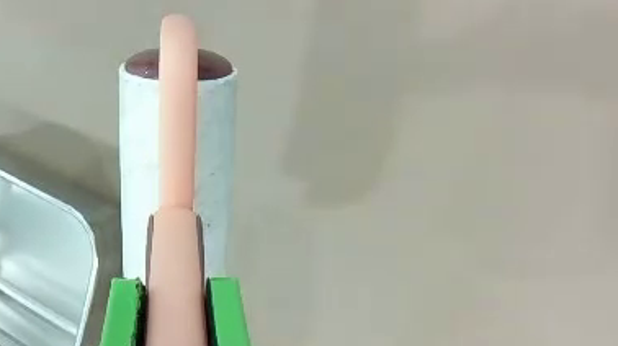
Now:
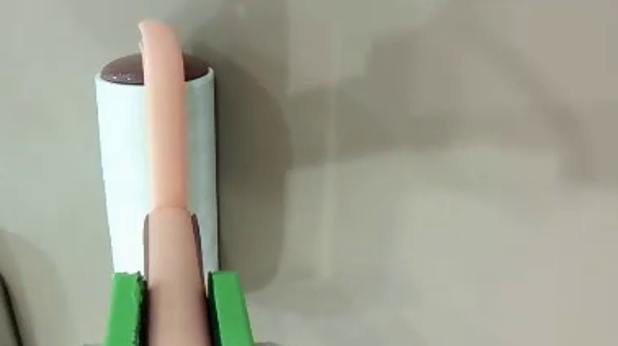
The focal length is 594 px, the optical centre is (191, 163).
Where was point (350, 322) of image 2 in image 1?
[594, 291]
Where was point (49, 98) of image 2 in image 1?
[347, 52]
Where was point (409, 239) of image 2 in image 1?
out of view
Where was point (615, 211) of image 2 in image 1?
out of view
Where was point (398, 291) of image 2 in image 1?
out of view
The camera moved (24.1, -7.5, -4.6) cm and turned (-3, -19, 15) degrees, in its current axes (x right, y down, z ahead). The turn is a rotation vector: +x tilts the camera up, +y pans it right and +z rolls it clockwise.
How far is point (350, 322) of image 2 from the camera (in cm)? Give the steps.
Same point in image 1: (594, 291)
Lens distortion: too large to triangulate
Depth ~ 22.7 cm
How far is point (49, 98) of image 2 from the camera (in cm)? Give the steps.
Same point in image 1: (347, 52)
Lens distortion: small
With the camera's turn undone = (347, 52) rotated by (3, 19, -15) degrees = (541, -72)
Disparity in x = 541 - 49 = 492 px
Pixels from centre = 541 - 191 = 350 px
Depth = (focal length * move right - pixels from centre * move ahead) / disparity = (594 * 24.1 - 350 * (-4.6)) / 492 = (14315.4 - (-1610)) / 492 = 15925.4 / 492 = 32.4 cm
